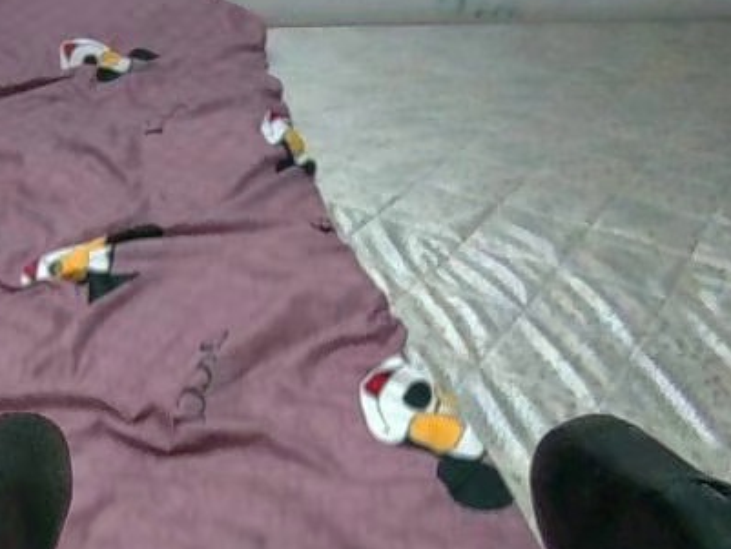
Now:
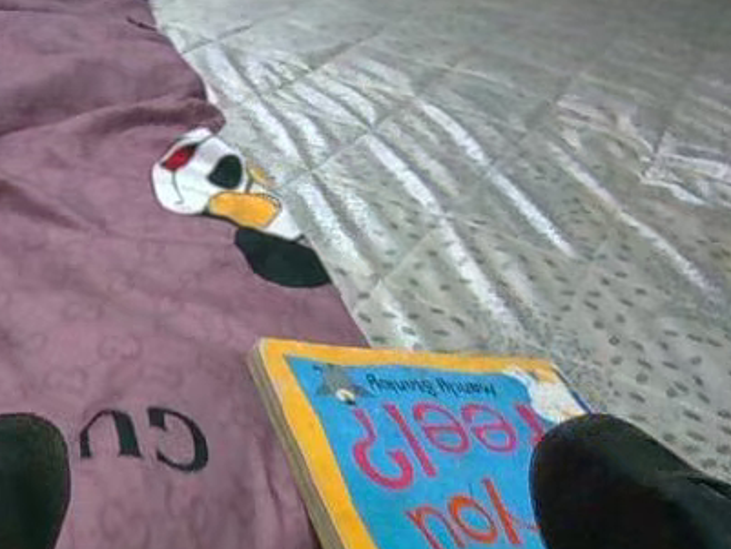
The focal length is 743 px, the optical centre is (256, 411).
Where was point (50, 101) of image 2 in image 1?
[274, 338]
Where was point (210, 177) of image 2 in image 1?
[405, 398]
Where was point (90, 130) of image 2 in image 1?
[307, 360]
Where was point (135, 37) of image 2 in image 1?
[324, 250]
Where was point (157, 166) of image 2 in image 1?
[362, 390]
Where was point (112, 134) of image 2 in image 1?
[321, 358]
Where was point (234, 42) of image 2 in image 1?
[391, 216]
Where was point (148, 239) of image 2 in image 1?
[375, 481]
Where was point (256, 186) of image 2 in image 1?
[443, 407]
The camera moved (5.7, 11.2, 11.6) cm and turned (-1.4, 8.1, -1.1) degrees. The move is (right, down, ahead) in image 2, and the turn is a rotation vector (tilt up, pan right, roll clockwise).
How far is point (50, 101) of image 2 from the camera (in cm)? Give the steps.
Same point in image 1: (274, 338)
Lens distortion: small
With the camera's turn undone = (274, 338) rotated by (1.4, -8.1, 1.1) degrees = (170, 318)
Disparity in y = 318 - 101 = 217 px
Pixels from centre = 318 - 411 = -93 px
Depth = (focal length × move down - pixels from centre × move ahead) / disparity = (743 × 11.2 - (-93) × 11.6) / 217 = (8321.6 - (-1078.8)) / 217 = 9400.4 / 217 = 43.3 cm
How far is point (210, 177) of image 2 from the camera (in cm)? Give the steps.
Same point in image 1: (405, 398)
Lens distortion: small
With the camera's turn undone = (405, 398) rotated by (1.4, -8.1, 1.1) degrees = (299, 382)
Disparity in y = 382 - 177 = 205 px
Pixels from centre = 382 - 411 = -29 px
Depth = (focal length × move down - pixels from centre × move ahead) / disparity = (743 × 11.2 - (-29) × 11.6) / 205 = (8321.6 - (-336.4)) / 205 = 8658 / 205 = 42.2 cm
